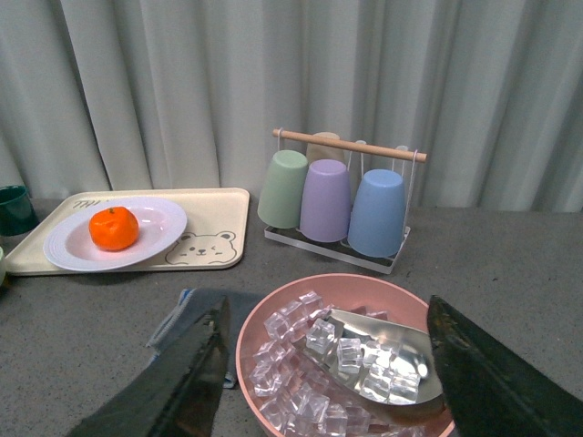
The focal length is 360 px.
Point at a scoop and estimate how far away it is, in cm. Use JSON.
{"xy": [415, 359], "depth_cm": 31.3}
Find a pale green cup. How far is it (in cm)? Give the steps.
Pixel: (280, 199)
Endpoints: (277, 226), (288, 150)
Size in the image = √((288 - 277)² + (226 - 150)²) = 77 px
Real size ≈ 12.2 cm
Distance = focal length · real size / size in the image = 360 · 12.2 / 77 = 57.0 cm
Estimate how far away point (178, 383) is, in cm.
6.9
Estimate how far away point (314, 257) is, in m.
0.605
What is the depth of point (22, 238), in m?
0.675
